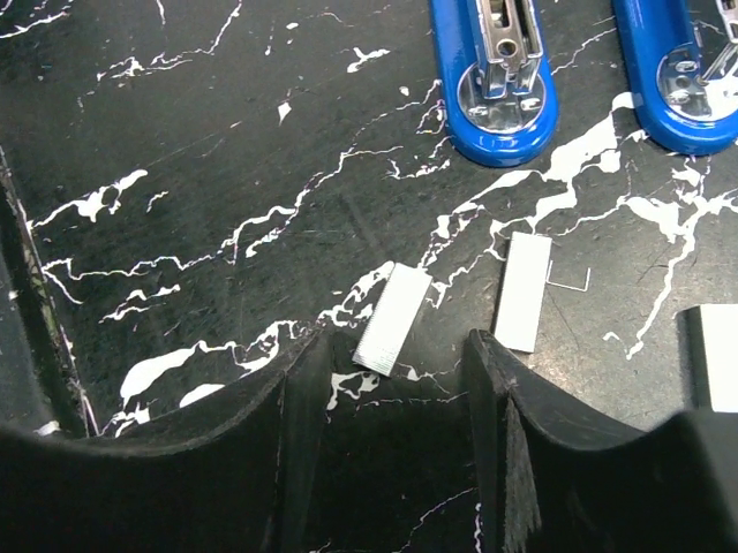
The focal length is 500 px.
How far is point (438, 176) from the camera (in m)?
0.167
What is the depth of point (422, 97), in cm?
17.3
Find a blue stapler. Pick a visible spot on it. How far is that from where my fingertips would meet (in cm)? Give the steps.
Where the fingertips would meet: pixel (396, 340), depth ≈ 14.9 cm
Blue stapler: pixel (495, 69), depth ≈ 14.0 cm
Ahead = object depth − fingertip depth = 14.0 − 14.9 = -0.9 cm
Right of the fingertips ≈ 2.8 cm
Down from the fingertips ≈ -7.7 cm
Straight-line distance = √(ahead² + right² + down²) = √((-0.9)² + 2.8² + (-7.7)²) = 8.2 cm
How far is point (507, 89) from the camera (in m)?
0.150
